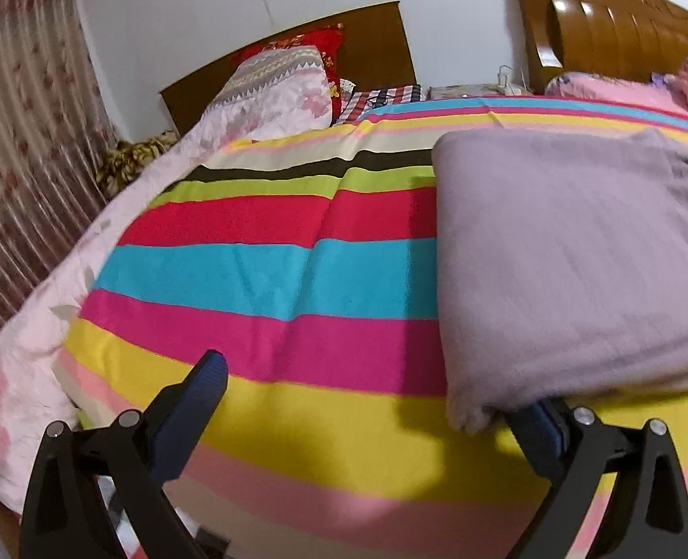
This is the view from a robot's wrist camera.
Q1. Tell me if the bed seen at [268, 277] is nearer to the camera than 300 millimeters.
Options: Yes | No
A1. Yes

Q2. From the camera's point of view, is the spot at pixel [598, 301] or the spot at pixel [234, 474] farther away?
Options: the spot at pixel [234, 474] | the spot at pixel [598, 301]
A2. the spot at pixel [234, 474]

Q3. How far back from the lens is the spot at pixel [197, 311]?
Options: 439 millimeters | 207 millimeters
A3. 207 millimeters

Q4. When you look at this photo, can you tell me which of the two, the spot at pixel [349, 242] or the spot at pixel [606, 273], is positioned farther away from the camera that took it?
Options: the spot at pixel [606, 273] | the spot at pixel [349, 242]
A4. the spot at pixel [349, 242]

